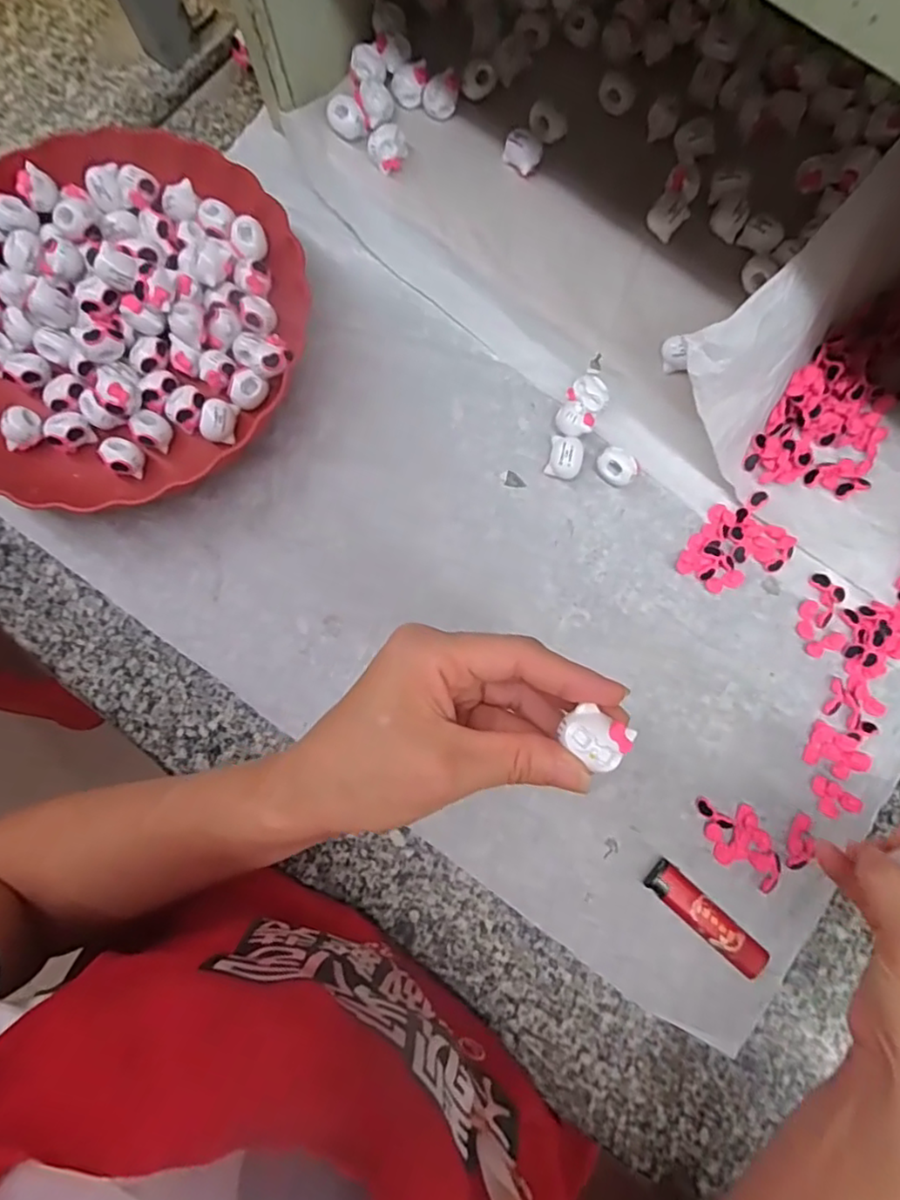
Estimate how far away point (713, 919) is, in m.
0.351
